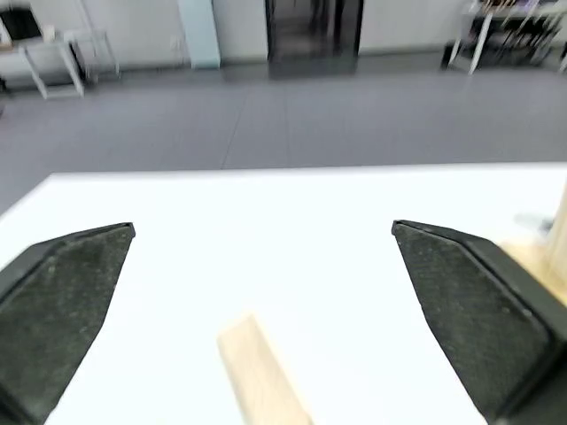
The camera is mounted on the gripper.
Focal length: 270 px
* **depth excess of the surface at <383, 395> over the surface at <65, 272>:** 13.1 cm
* **distance from camera to the surface at <66, 255>:** 6.8 cm
* **the surface at <291, 406> depth:** 19.7 cm
* **the surface at <221, 325> depth estimate:** 25.6 cm
* **the surface at <65, 272> / the surface at <69, 265> distance:** 0.2 cm
* **lens-to-surface at <69, 265> distance:** 6.8 cm
* **depth reading for the surface at <304, 278>:** 29.8 cm
* **estimated 3D distance, the surface at <66, 255> to the surface at <304, 278>:** 24.9 cm
